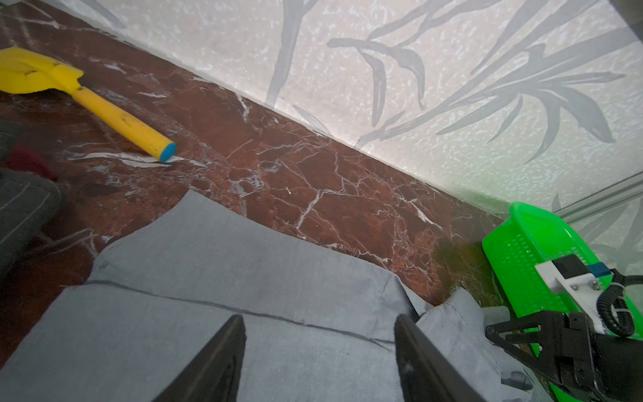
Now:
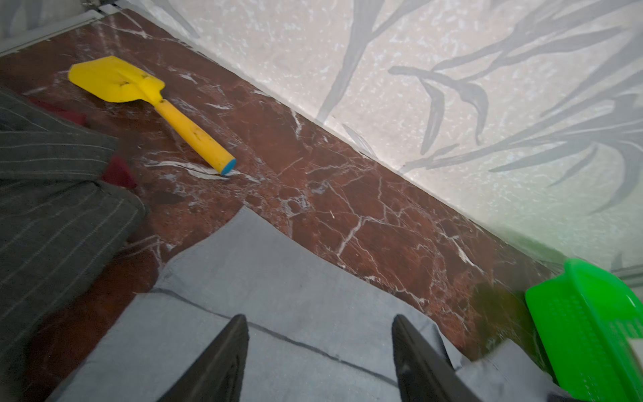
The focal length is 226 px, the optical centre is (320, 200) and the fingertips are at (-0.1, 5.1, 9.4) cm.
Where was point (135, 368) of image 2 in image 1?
[71, 363]
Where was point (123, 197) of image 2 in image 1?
[30, 182]
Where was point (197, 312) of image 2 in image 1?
[142, 297]
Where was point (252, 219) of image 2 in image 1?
[200, 202]
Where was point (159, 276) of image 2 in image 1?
[93, 268]
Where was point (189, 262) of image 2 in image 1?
[128, 250]
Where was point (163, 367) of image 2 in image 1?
[107, 358]
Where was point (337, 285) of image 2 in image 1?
[298, 256]
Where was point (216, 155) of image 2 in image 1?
[151, 141]
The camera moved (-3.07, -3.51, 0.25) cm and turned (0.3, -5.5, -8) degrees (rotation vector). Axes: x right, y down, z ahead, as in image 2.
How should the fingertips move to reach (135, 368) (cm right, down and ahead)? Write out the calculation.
In image 1: (71, 363)
Lens distortion: small
With the camera's turn undone = (71, 363) rotated by (-0.3, 5.5, 8) degrees = (96, 318)
Parallax in y = 318 - 368 = -50 px
Pixels from centre = 318 - 200 = 118 px
Depth = (focal length · move down - pixels from centre · move ahead) / parallax = (226 · (-3.51) - 118 · 0.25) / (-50) = (-793.26 - 29.5) / (-50) = -822.76 / (-50) = 16.5 cm
Right of the camera ≈ -13.6 cm
Down from the camera ≈ 11.6 cm
From the fingertips = (right, down, depth) - fingertips = (-13.6, 11.6, 16.5) - (-0.1, 5.1, 9.4) = (-13.5, 6.5, 7.1) cm
Between the fingers? no
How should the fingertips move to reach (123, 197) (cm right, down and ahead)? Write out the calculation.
In image 1: (30, 182)
Lens distortion: small
With the camera's turn undone = (30, 182) rotated by (-0.3, 5.5, 8) degrees = (86, 150)
Parallax in y = 150 - 197 = -47 px
Pixels from centre = 150 - 200 = -50 px
Depth = (focal length · move down - pixels from centre · move ahead) / parallax = (226 · (-3.51) - (-50) · 0.25) / (-47) = (-793.26 - (-12.5)) / (-47) = -780.76 / (-47) = 16.6 cm
Right of the camera = (x - centre x) · depth / focal length = (123 - 320) · 16.6 / 226 = -14.5 cm
Down from the camera = (y - centre y) · depth / focal length = (197 - 200) · 16.6 / 226 = -0.2 cm
From the fingertips = (right, down, depth) - fingertips = (-14.5, -0.2, 16.6) - (-0.1, 5.1, 9.4) = (-14.4, -5.3, 7.2) cm
Between the fingers? no
